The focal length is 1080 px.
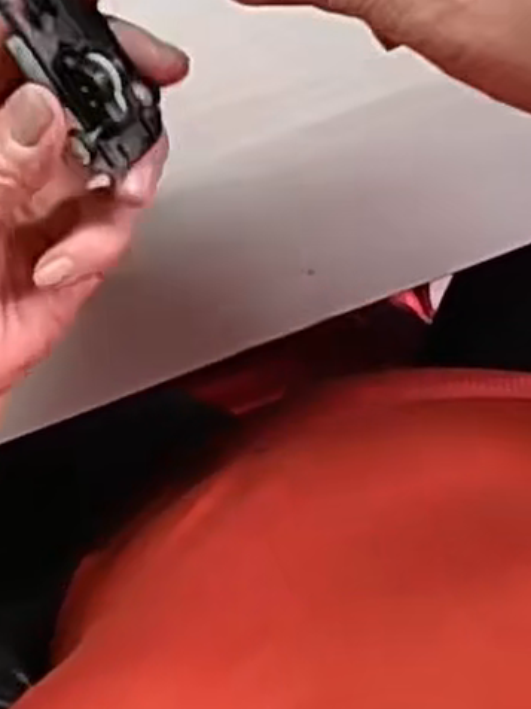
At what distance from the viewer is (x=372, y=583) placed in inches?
11.31

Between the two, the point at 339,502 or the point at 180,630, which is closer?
the point at 180,630

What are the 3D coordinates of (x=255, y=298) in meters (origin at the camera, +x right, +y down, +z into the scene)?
(-0.004, -0.022, 0.416)

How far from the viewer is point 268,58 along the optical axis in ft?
1.309

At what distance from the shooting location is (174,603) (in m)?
0.303

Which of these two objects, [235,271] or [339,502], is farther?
[235,271]

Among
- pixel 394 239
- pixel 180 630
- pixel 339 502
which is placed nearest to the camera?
pixel 180 630

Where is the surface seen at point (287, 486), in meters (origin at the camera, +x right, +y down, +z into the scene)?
(0.007, 0.044, 0.365)

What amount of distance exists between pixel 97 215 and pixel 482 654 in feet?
0.548

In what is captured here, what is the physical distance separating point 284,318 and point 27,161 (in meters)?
0.154

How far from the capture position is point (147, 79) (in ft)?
0.985

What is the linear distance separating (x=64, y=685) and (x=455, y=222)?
21.5 cm

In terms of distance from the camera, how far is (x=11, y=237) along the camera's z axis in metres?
0.332

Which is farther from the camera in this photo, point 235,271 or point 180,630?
point 235,271

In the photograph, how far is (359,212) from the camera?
0.403m

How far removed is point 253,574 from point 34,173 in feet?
0.414

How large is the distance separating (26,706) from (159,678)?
0.040 m

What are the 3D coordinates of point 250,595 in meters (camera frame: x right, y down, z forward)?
(-0.004, 0.066, 0.297)

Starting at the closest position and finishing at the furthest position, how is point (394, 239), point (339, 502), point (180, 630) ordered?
point (180, 630) → point (339, 502) → point (394, 239)

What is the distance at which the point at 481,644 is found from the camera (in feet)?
0.842

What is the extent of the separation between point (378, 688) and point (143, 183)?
151mm

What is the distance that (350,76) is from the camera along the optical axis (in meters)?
0.389

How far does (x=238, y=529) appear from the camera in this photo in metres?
0.337
